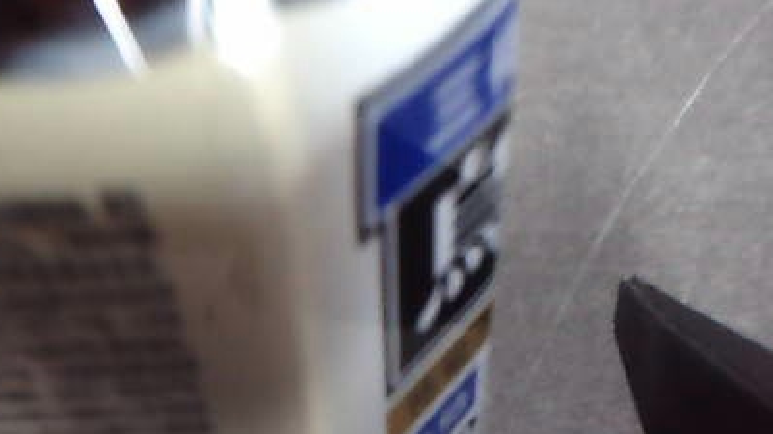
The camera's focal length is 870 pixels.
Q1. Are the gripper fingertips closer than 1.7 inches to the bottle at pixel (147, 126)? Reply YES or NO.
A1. NO

